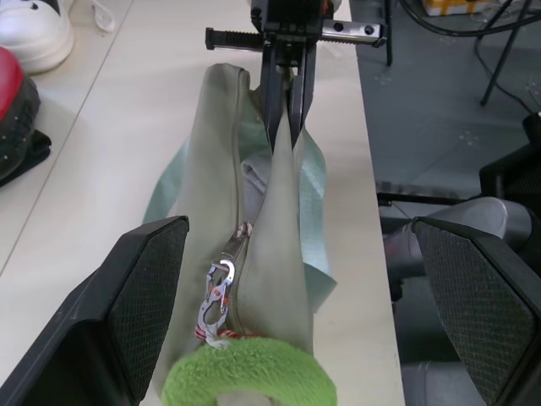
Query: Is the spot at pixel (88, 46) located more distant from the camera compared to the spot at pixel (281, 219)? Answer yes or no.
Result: yes
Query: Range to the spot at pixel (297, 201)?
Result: 176 millimeters
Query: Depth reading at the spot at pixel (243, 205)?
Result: 188 millimeters
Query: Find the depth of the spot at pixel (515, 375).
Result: 62 millimeters
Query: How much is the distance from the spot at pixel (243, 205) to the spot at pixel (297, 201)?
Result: 32 millimeters
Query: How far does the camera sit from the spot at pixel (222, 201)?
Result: 183 millimeters
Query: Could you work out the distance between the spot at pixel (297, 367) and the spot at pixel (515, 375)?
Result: 74 millimeters
